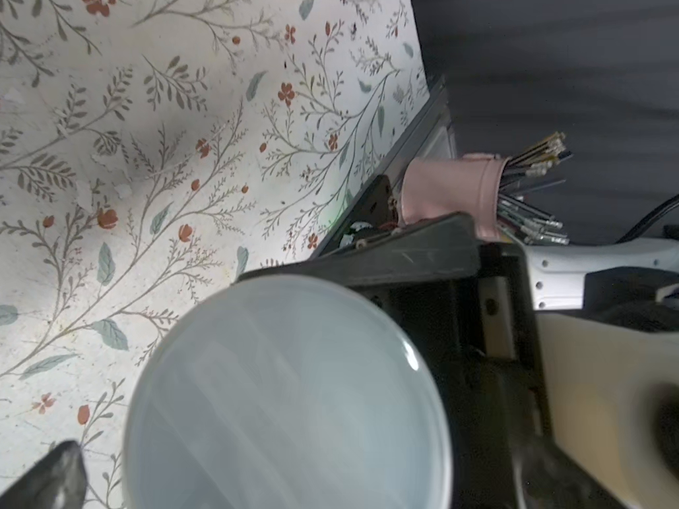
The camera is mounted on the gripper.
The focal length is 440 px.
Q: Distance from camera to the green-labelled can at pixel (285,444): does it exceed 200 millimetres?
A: No.
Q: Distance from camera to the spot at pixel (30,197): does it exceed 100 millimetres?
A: Yes.
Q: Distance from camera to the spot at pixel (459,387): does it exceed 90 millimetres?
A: Yes.
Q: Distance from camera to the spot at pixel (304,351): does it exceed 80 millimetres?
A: Yes.
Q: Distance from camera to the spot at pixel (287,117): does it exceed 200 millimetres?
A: Yes.
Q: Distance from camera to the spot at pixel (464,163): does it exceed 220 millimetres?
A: Yes.
